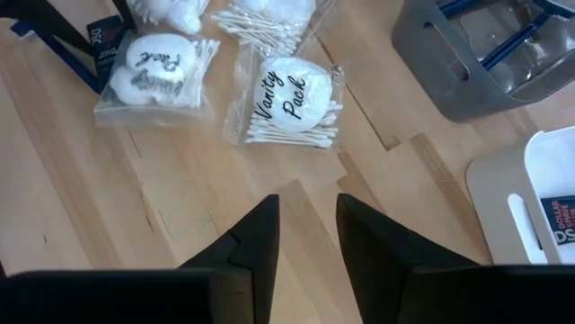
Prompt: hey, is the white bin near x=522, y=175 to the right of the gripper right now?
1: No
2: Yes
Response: 2: Yes

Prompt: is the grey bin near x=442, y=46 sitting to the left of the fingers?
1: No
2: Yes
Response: 1: No

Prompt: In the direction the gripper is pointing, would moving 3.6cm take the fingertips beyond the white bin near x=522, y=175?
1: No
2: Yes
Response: 1: No

